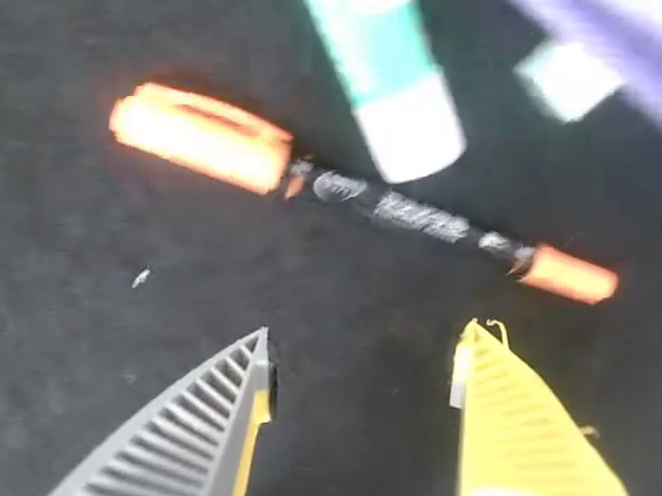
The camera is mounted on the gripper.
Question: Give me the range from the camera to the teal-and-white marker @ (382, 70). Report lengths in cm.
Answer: The teal-and-white marker @ (382, 70) sits about 14.4 cm away.

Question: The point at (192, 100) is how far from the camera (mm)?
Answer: Maybe 146 mm.

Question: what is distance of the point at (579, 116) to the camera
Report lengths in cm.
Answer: Maybe 15.5 cm.

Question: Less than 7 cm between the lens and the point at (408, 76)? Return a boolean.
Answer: false

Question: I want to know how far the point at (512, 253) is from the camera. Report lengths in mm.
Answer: About 163 mm.

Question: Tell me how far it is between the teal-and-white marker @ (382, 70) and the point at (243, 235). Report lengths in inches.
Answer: About 2.4 in apart.

